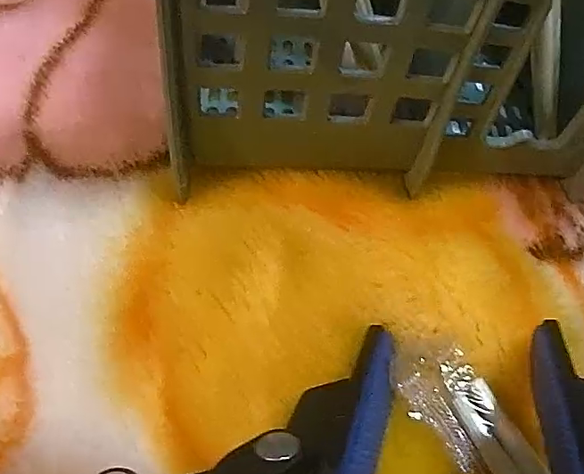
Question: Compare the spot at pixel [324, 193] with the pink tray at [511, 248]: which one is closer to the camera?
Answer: Pink tray not visible.

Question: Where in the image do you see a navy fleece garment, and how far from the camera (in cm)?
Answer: Not in frame.

